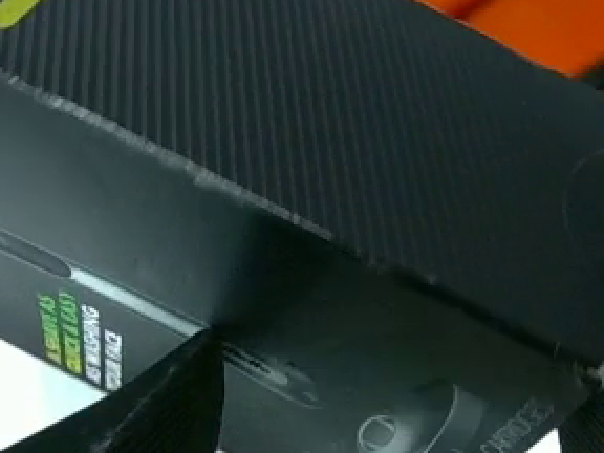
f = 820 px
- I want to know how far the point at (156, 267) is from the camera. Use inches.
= 5.1
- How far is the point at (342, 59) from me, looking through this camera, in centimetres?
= 12.3
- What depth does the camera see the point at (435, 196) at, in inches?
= 4.4
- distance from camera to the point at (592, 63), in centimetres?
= 25.8
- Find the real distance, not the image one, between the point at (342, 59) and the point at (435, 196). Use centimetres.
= 2.7
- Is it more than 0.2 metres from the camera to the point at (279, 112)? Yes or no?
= no
